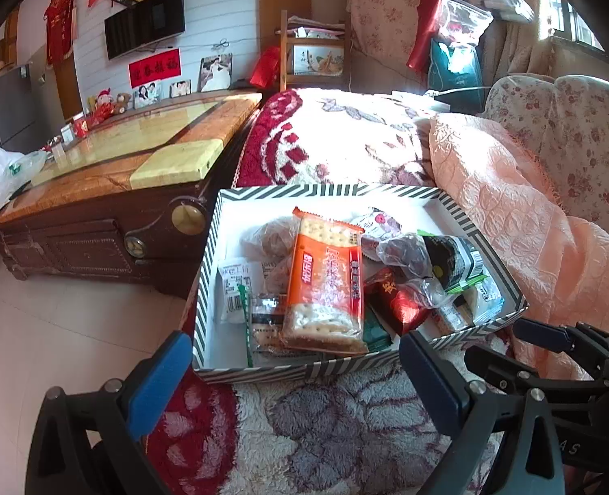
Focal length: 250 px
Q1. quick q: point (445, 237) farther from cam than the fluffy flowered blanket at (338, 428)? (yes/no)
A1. yes

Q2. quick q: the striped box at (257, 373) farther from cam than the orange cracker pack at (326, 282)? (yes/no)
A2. no

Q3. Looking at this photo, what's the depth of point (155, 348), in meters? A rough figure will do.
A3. The depth is 0.56m.

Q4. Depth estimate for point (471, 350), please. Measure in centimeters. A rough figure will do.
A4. 12cm, roughly.

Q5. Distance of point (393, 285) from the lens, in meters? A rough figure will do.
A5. Estimated at 0.20m.

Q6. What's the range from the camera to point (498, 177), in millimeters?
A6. Depth: 295mm.

